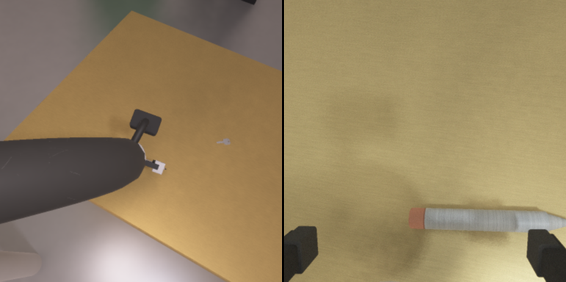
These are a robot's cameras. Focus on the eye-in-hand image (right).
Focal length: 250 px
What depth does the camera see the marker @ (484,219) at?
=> Close to 0.159 m.
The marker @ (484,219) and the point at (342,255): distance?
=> About 0.103 m, straight-line.
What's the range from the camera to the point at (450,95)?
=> It's 0.208 m away.
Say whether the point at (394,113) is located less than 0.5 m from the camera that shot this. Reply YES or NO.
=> YES.
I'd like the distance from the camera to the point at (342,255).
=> 0.179 m.
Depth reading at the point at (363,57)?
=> It's roughly 0.235 m from the lens.
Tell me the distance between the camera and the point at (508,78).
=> It's about 0.206 m away.
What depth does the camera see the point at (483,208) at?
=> Looks like 0.175 m.
